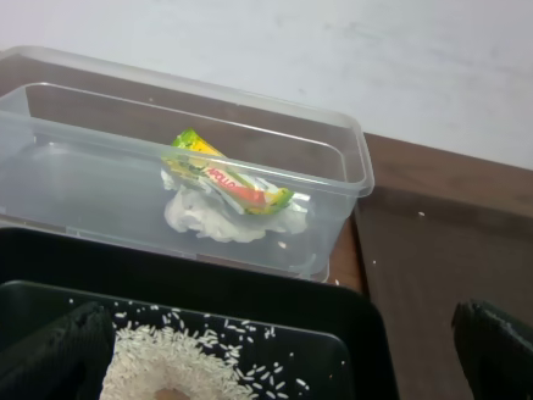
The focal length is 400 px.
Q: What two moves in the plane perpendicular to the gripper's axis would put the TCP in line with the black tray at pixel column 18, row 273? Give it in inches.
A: 7in left, then 4in down
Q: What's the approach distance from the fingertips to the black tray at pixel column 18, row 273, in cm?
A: 14cm
